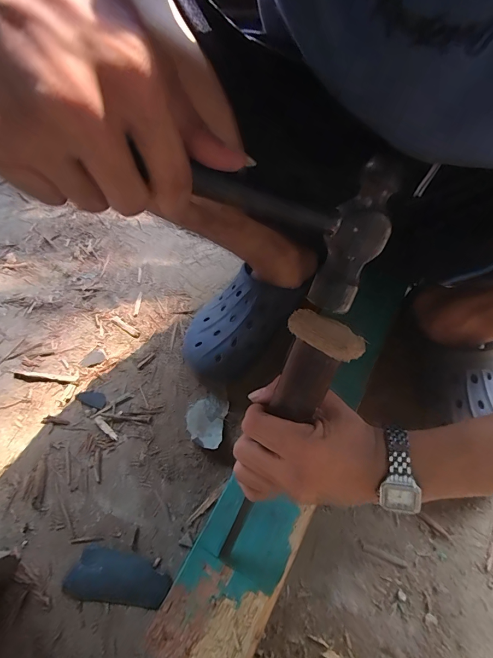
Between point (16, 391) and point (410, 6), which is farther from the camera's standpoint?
point (16, 391)

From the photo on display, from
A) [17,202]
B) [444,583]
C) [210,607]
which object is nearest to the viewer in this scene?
[210,607]

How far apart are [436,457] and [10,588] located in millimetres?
446

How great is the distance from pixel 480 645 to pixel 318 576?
6.58 inches

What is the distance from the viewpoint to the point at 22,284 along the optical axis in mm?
601

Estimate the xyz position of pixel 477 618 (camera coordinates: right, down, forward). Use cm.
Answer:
(23.7, 29.7, 37.6)

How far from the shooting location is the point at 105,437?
1.538ft

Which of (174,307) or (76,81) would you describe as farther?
(174,307)

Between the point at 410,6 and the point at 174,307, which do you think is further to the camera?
the point at 174,307

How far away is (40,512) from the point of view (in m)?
0.43

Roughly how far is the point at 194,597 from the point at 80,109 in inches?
15.66

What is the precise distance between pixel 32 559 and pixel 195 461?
20.0 centimetres

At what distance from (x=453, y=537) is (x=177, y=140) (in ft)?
1.59

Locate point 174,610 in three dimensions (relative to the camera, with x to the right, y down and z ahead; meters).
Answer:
(-0.067, 0.263, 0.343)

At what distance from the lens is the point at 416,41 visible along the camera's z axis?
0.19 meters

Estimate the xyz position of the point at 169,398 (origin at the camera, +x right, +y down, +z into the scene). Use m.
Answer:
(-0.105, 0.094, 0.498)

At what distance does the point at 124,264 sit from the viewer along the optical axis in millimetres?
611

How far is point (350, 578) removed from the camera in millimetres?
396

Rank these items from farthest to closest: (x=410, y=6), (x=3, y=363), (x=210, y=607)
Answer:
1. (x=3, y=363)
2. (x=210, y=607)
3. (x=410, y=6)

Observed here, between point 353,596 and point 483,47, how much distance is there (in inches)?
18.59

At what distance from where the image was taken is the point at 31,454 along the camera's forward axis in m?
0.46

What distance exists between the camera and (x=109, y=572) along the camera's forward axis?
1.307ft

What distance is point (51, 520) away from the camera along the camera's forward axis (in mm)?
421
